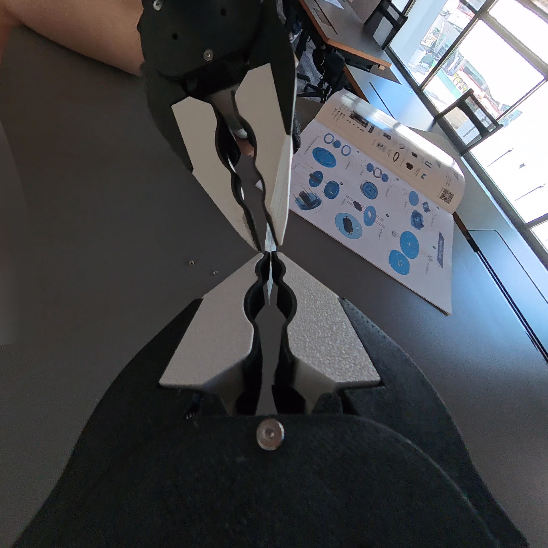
> Determine whether point 259,262 is positioned at a distance of less than 30 cm from the camera.
1: Yes 2: No
1
> How long would a straight line from point 257,36 to point 478,407 be?
1: 8.3 cm 2: 36.8 cm 3: 4.0 cm 4: 17.5 cm
2
> I'm trying to tell which is farther from the camera, point 46,233 or point 504,32.
1: point 46,233 2: point 504,32
2
> Estimate how far from the lens point 382,356 is.
1: 4.0 cm 2: 7.1 cm
2
> Camera distance of point 177,329?
1: 8.1 cm 2: 15.0 cm
1
> How much distance separates the camera from point 257,36?
1: 12.9 cm 2: 20.4 cm 3: 32.1 cm 4: 8.2 cm
1
> How far back from the lens is point 478,407?
1: 23.8 cm 2: 12.7 cm
1
